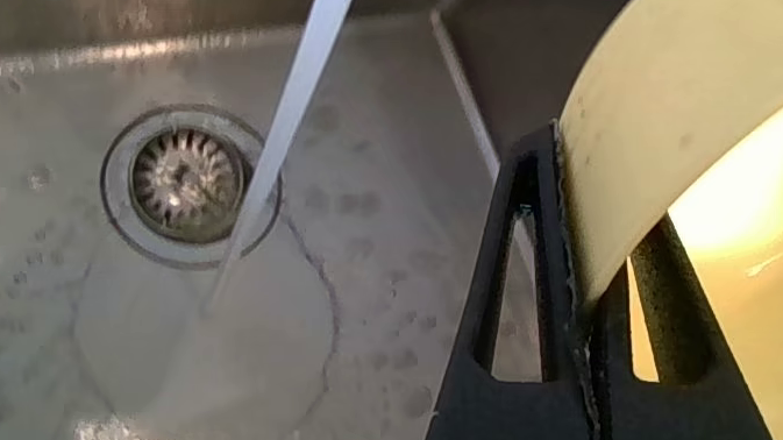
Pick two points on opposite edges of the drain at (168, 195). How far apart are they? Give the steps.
Physical span ≈ 11.1 cm
Endpoints: (148, 256), (199, 106)
Apparent span = √((199 − 148)² + (256 − 106)²) = 158 px
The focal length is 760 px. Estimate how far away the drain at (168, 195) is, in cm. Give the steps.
Distance = focal length × physical span ÷ apparent span = 760 × 11.1 ÷ 158 = 53.4 cm
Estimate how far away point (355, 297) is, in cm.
53.5
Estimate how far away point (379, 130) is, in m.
0.581
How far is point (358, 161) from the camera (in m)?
0.567
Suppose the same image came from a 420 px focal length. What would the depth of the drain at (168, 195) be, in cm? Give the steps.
Distance = focal length × physical span ÷ apparent span = 420 × 11.1 ÷ 158 = 29.5 cm
